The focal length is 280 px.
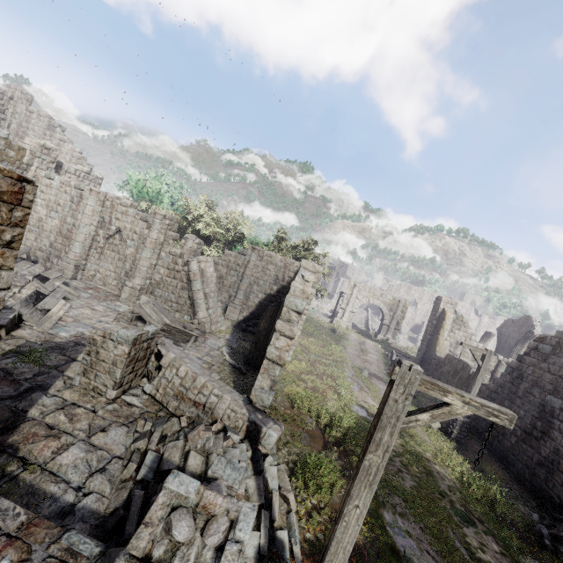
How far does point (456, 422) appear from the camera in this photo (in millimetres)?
13820

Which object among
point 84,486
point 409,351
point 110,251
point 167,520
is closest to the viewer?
point 167,520

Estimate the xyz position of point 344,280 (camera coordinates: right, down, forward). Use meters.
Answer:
(14.69, -0.31, 65.75)

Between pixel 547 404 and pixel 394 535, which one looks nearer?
pixel 394 535

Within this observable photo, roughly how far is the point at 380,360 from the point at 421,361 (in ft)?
13.5

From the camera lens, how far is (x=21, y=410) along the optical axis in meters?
6.89

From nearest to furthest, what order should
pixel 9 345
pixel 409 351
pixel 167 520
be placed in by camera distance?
pixel 167 520 → pixel 9 345 → pixel 409 351

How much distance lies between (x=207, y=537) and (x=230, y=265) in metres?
19.8

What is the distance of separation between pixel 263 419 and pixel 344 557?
4881 millimetres

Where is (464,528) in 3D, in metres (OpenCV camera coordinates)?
(5.21, 7.05, 8.04)

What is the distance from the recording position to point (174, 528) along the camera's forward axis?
3570mm

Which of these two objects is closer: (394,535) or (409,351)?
(394,535)

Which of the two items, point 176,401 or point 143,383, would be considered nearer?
point 176,401

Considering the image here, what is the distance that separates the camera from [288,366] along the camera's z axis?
15953 mm

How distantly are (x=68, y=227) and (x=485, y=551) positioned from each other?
82.1ft

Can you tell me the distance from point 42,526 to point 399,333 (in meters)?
61.9

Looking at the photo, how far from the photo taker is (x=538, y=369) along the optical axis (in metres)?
13.3

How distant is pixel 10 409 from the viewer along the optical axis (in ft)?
22.3

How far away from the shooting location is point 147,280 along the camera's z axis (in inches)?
705

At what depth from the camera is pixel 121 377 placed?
8312 mm

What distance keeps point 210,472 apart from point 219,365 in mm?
7319

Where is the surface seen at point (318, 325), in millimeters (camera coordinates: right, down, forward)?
(4111, 4885, 30953)

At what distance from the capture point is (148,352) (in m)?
9.32
